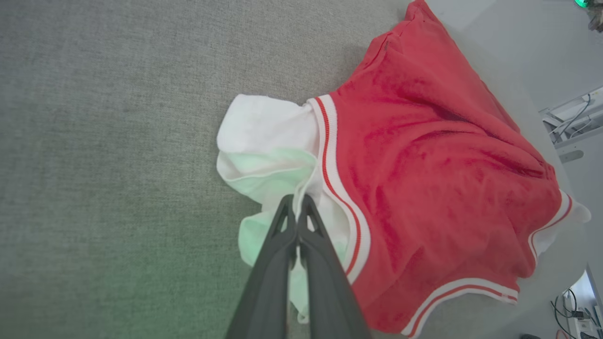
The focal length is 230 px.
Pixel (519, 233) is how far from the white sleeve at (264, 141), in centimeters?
Roughly 28.8 centimeters.
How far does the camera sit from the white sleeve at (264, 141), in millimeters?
130 millimeters from the camera.
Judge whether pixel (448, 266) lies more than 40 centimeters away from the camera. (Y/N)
N
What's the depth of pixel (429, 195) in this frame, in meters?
About 0.190 meters.
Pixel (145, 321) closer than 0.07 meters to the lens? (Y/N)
N
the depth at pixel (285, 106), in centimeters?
Maybe 14.1 centimeters.
